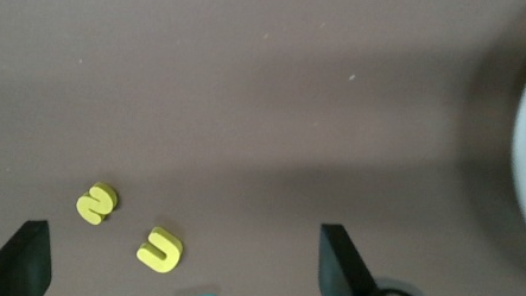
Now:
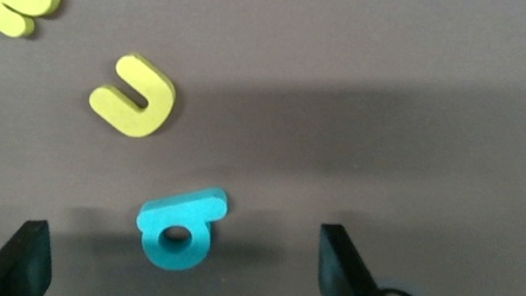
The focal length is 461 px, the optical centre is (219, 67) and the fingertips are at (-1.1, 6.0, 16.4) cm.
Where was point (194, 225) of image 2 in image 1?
out of view
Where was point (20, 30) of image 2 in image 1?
[98, 221]
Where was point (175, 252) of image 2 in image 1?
out of view
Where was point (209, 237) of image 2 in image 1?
out of view
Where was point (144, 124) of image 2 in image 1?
[166, 266]
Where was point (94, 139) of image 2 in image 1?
[139, 275]
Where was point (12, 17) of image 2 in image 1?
[93, 215]
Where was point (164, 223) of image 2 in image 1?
out of view
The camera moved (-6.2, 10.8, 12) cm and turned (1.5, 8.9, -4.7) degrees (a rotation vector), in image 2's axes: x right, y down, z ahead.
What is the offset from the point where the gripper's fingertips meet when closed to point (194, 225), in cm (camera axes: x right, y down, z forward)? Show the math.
Same point in image 1: out of view, so can't triangulate
Estimated depth ~ 15.9 cm
Right of the camera = (x - centre x) * depth / focal length = (194 - 219) * 15.9 / 461 = -0.9 cm
Down from the camera = (y - centre y) * depth / focal length = (225 - 67) * 15.9 / 461 = 5.4 cm
From the fingertips = (right, down, depth) - fingertips = (-0.9, 5.4, 15.9) - (-1.1, 6.0, 16.4) = (0.2, -0.6, -0.5) cm
Between the fingers? yes
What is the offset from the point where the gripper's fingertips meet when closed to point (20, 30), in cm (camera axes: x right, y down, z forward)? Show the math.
Same point in image 1: (98, 221)
Lens distortion: small
Corrected for the turn = (98, 221) rotated by (-1.5, -8.9, 4.7) degrees = (2, 230)
Shift in y = 230 - 30 = 200 px
Pixels from centre = 230 - 67 = 163 px
Depth = (focal length * move down - pixels from centre * move ahead) / shift = (461 * 10.8 - 163 * 12) / 200 = (4978.8 - 1956) / 200 = 3022.8 / 200 = 15.1 cm
Right of the camera = (x - centre x) * depth / focal length = (20 - 219) * 15.1 / 461 = -6.5 cm
Down from the camera = (y - centre y) * depth / focal length = (30 - 67) * 15.1 / 461 = -1.2 cm
From the fingertips = (right, down, depth) - fingertips = (-6.5, -1.2, 15.1) - (-1.1, 6.0, 16.4) = (-5.4, -7.2, -1.3) cm
Between the fingers? no
